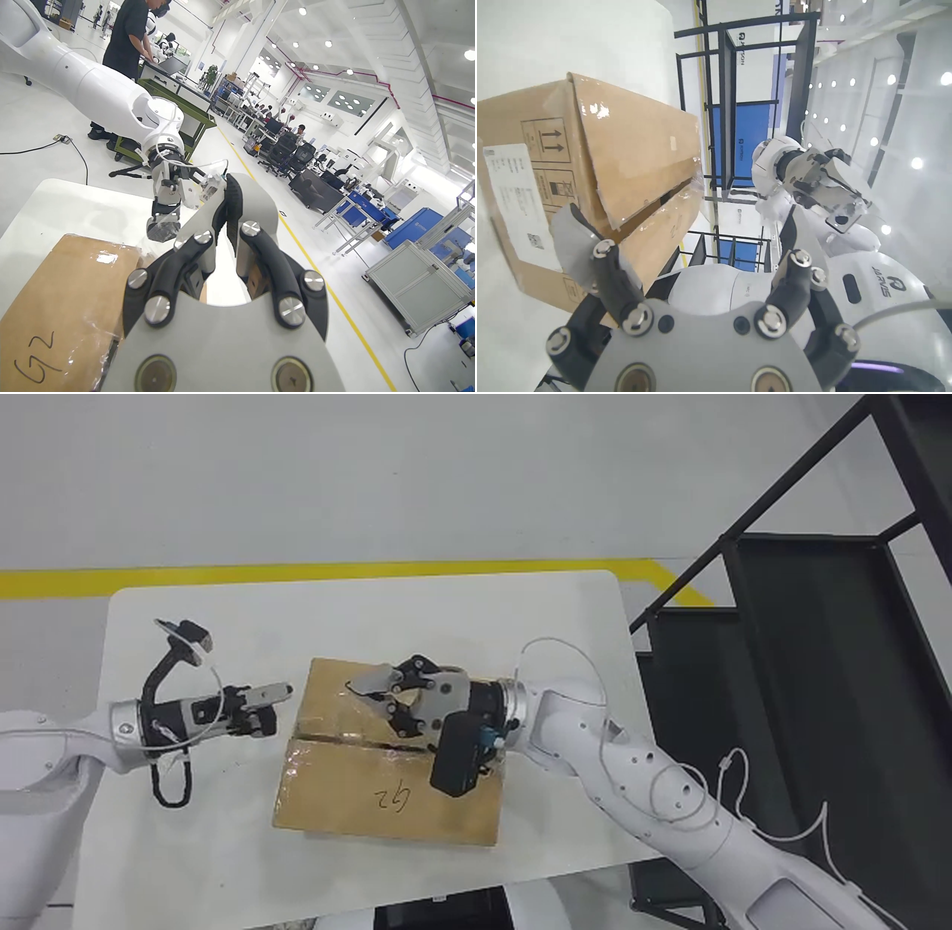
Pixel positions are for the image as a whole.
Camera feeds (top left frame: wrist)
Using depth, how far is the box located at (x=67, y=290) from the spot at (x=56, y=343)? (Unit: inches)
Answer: 2.4 in
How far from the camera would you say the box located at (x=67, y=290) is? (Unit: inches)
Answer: 8.3 in
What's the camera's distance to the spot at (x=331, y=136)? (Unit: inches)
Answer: 223.9 in
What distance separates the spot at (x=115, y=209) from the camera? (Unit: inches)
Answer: 21.2 in
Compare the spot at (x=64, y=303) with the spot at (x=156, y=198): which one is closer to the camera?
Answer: The spot at (x=64, y=303)
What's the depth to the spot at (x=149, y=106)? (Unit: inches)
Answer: 13.1 in
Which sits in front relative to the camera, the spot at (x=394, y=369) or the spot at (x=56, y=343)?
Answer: The spot at (x=56, y=343)
